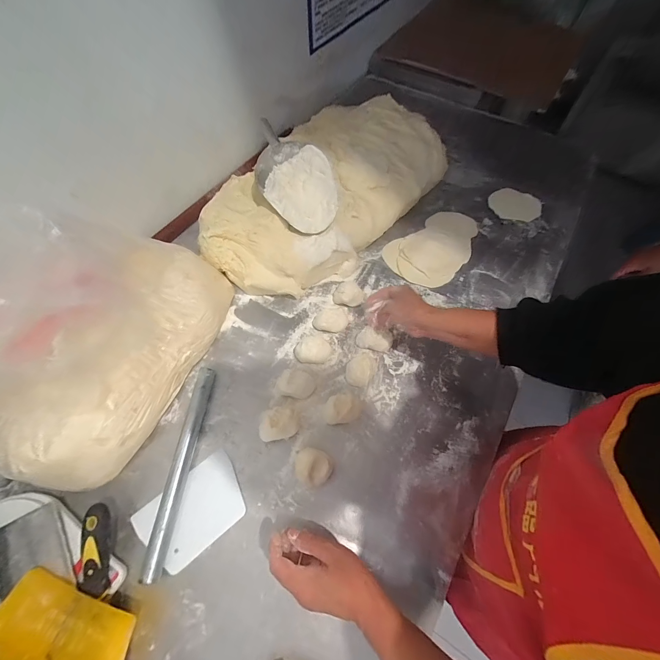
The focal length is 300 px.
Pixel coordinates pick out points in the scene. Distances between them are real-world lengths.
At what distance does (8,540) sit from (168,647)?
0.825 feet

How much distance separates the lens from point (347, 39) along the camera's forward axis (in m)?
0.878

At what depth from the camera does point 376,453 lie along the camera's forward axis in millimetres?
481

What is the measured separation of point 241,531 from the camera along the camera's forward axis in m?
0.429

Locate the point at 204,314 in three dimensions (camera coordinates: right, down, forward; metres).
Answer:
(-0.231, -0.029, 0.545)

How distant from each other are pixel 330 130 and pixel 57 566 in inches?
36.04

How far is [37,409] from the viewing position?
38.6 cm

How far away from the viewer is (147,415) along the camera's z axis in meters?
0.463

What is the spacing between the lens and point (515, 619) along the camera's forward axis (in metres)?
0.339

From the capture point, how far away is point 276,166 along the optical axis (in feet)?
2.085

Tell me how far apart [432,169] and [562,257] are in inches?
14.82

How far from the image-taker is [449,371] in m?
0.550

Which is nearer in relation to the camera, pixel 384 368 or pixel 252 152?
pixel 384 368

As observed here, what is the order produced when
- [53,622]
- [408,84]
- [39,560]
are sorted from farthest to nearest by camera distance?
1. [408,84]
2. [39,560]
3. [53,622]

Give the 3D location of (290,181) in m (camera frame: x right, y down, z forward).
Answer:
(-0.083, -0.308, 0.611)

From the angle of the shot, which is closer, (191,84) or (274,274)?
(274,274)

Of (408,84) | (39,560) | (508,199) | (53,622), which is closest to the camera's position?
(53,622)

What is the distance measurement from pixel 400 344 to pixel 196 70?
0.904 metres

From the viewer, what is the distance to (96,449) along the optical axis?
1.378ft

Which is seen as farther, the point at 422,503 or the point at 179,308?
the point at 179,308

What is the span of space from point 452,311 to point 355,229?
29.3 cm

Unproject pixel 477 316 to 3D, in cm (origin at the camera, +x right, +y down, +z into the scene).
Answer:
(20.7, -1.9, 41.5)
